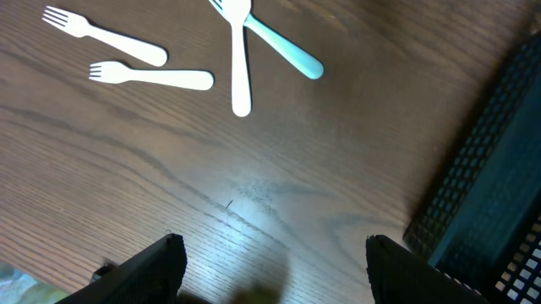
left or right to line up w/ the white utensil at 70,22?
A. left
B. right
A

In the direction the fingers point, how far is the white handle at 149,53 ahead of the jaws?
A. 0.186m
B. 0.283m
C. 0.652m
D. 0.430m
B

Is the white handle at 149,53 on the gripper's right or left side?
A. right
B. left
B

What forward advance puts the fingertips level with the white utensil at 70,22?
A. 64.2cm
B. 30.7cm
B

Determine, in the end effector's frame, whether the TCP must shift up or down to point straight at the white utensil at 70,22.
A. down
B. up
B

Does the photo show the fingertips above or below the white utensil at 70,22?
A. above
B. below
B

